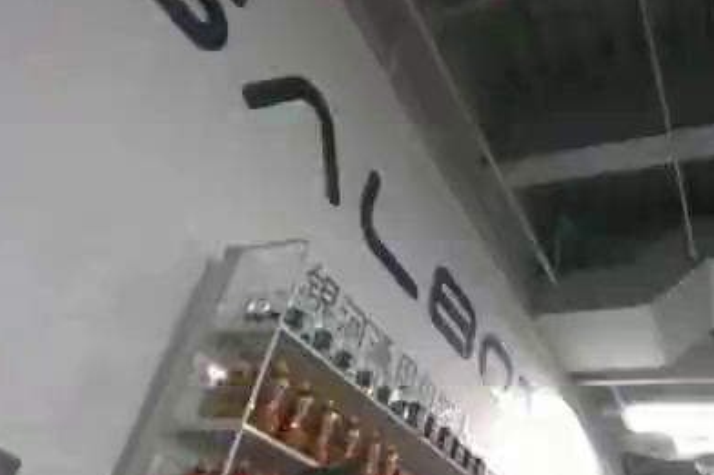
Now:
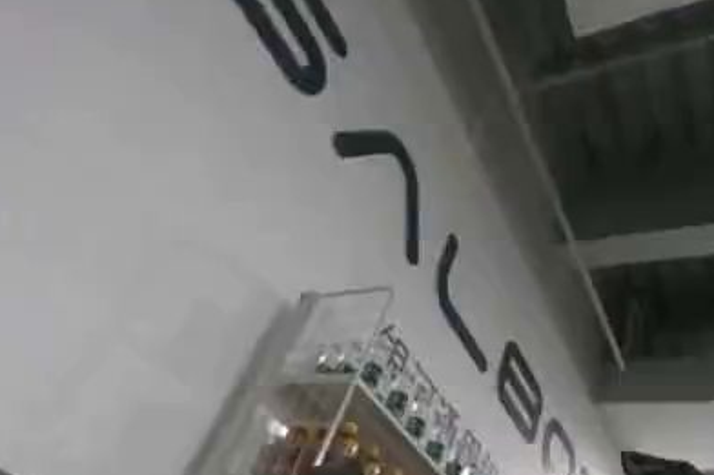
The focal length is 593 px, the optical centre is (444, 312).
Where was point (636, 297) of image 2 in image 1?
[565, 212]
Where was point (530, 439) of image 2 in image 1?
[467, 355]
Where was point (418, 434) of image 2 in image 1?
[346, 366]
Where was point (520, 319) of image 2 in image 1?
[448, 243]
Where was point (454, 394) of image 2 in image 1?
[387, 321]
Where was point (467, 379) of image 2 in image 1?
[399, 306]
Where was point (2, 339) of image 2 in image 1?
out of view
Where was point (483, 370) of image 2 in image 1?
[414, 296]
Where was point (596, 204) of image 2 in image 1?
[509, 122]
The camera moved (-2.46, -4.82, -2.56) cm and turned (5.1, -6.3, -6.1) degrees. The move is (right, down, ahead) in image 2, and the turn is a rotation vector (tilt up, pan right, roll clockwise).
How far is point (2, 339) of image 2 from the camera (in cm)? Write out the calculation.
Same point in image 1: out of view, so can't triangulate
Depth ≈ 62.1 cm
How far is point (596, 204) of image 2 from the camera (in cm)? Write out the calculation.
Same point in image 1: (509, 122)
Lens distortion: small
Without the rotation = (509, 122) rotated by (-5.1, 6.3, 6.1) degrees = (591, 187)
Shift in y = 187 − 204 = -17 px
Pixels from centre = 187 − 312 = -125 px
Depth = (focal length × move down − pixels from centre × move ahead) / shift = (593 × (-4.82) − (-125) × (-2.56)) / (-17) = (-2858.26 − 320) / (-17) = -3178.26 / (-17) = 187.0 cm
